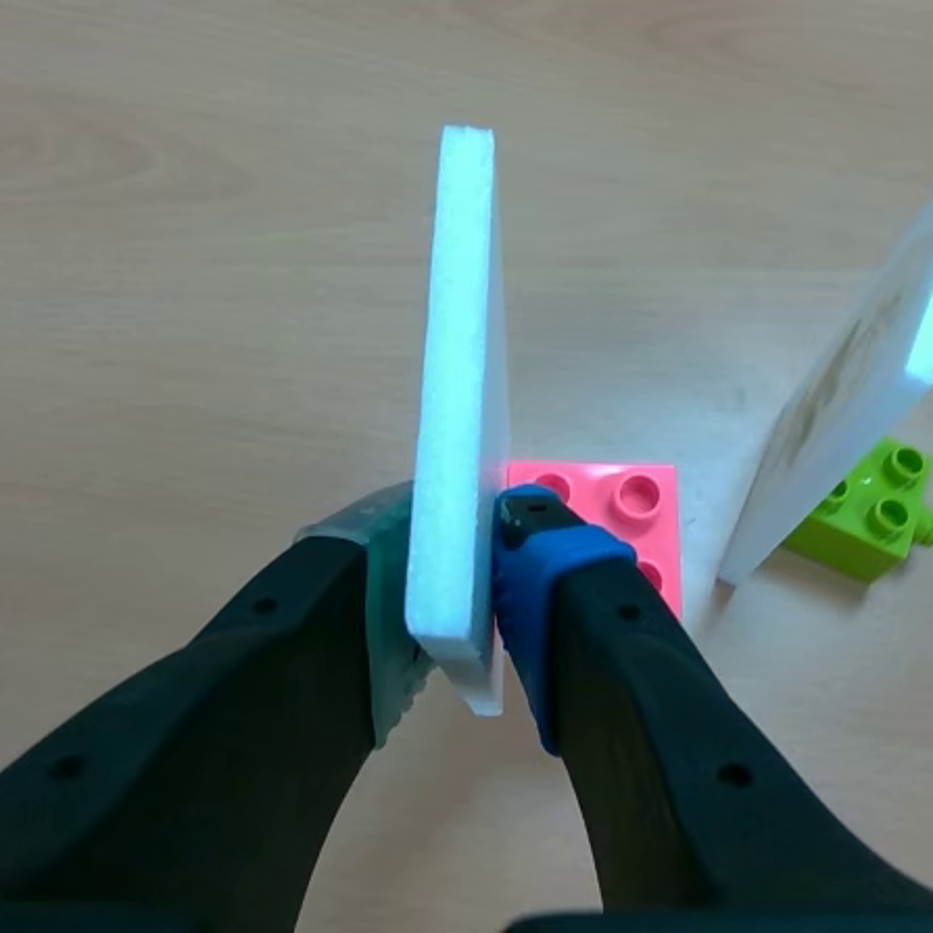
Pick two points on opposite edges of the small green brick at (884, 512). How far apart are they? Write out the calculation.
Real span ≈ 3.7 cm
Endpoints: (834, 567), (931, 464)
Span in the image = sqrt((931 - 834)^2 + (567 - 464)^2) = 141 px
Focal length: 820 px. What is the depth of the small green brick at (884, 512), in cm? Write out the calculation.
Distance = focal length * real span / span in the image = 820 * 3.7 / 141 = 21.5 cm
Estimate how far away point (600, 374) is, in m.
0.245
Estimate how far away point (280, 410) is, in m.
0.230
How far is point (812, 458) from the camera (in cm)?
15.5
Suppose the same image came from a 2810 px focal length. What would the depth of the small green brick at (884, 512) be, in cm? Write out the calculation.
Distance = focal length * real span / span in the image = 2810 * 3.7 / 141 = 73.7 cm
